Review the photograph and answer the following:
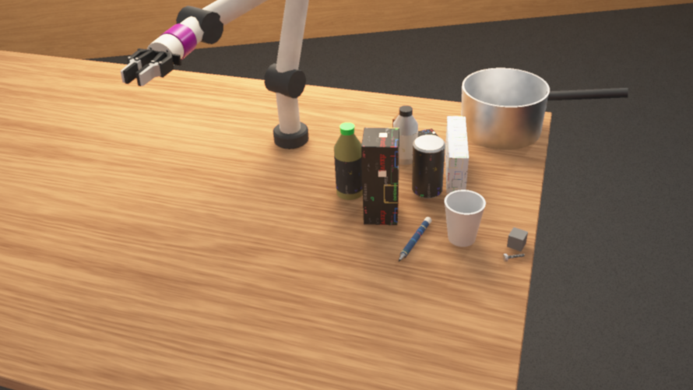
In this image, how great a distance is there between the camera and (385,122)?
159.2 centimetres

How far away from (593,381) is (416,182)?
3.885 feet

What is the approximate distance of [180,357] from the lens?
39.89 inches

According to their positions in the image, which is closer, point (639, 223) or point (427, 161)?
point (427, 161)

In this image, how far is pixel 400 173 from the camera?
140.8 centimetres

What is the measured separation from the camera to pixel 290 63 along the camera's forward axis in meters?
1.407

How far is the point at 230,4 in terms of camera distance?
1289 millimetres

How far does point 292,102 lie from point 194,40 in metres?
0.301

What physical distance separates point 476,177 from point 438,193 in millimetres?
114

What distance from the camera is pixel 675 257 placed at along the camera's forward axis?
2511 millimetres

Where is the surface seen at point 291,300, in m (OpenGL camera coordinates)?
(-0.097, -0.187, -1.105)

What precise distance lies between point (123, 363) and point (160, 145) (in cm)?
67.7

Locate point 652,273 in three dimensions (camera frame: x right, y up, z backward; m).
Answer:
(1.192, -0.307, -2.442)

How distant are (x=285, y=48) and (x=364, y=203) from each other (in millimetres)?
418

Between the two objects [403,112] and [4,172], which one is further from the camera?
[4,172]

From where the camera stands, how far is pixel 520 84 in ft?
5.111

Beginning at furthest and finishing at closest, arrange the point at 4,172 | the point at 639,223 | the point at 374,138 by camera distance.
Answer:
the point at 639,223, the point at 4,172, the point at 374,138

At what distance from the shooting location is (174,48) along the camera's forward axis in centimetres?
116.5

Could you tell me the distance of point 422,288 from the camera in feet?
3.663

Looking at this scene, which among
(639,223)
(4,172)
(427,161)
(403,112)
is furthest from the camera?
(639,223)

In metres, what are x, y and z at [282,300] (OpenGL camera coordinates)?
(-0.113, -0.187, -1.106)

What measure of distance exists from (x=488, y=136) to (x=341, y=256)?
501 mm

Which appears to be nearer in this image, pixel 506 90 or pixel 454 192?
pixel 454 192
